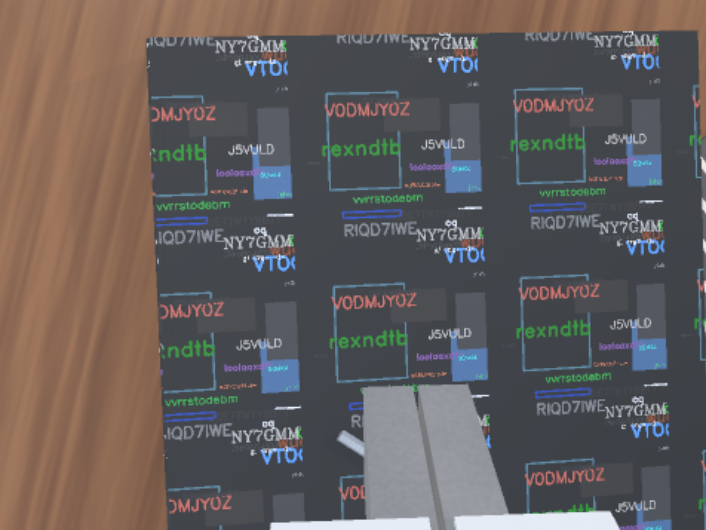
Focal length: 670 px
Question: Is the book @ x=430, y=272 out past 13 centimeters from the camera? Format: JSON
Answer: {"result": true}

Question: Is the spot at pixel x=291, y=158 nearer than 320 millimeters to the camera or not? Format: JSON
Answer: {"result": true}

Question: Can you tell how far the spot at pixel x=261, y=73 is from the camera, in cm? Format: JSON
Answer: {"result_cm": 19.6}

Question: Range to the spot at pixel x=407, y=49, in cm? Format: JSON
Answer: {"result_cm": 19.9}

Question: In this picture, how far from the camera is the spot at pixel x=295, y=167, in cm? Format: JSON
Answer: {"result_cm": 19.9}

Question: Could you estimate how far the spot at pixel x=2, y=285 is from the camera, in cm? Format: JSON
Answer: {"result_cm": 21.2}

